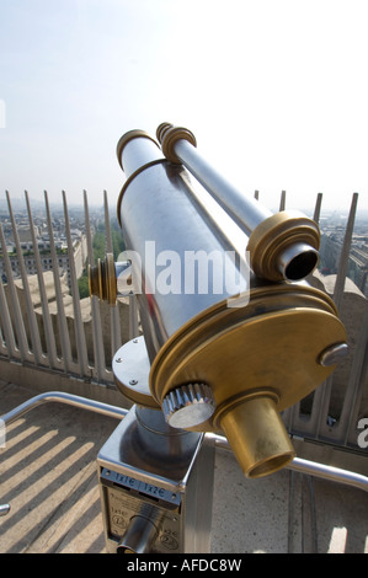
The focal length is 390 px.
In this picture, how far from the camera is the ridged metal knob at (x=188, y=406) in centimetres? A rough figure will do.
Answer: 41 cm
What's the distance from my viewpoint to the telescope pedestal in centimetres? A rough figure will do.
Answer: 57 cm
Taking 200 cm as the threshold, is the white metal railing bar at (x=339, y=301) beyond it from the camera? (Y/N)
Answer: N
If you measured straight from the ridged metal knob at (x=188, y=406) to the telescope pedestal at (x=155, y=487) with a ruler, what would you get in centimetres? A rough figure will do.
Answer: 24 cm
